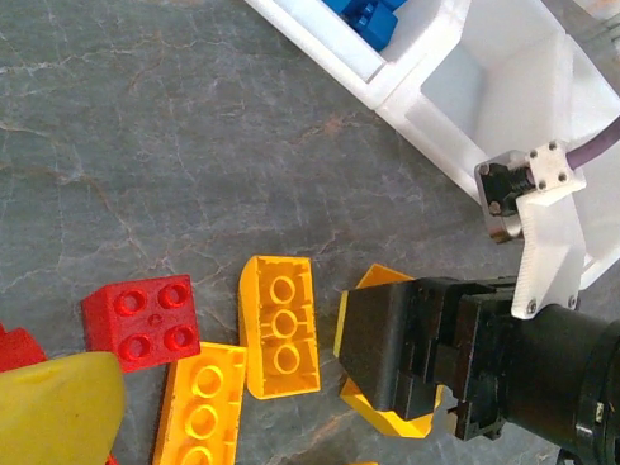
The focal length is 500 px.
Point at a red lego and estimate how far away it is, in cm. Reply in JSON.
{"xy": [138, 319], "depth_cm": 17.9}
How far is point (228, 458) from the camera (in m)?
0.208
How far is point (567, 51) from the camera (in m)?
0.417
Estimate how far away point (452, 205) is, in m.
0.382
